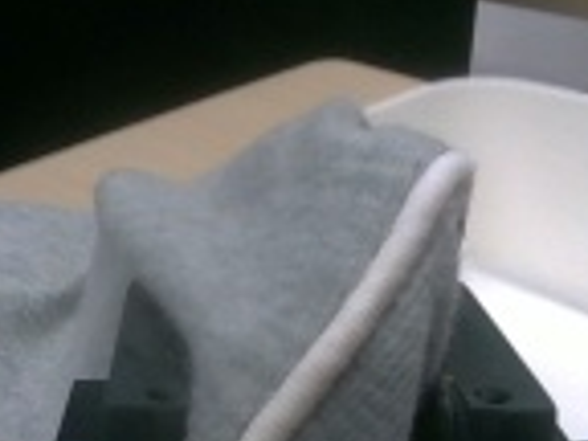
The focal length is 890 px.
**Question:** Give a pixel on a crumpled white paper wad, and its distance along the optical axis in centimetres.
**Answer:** I can't find the crumpled white paper wad in this picture.

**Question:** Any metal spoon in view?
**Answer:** no

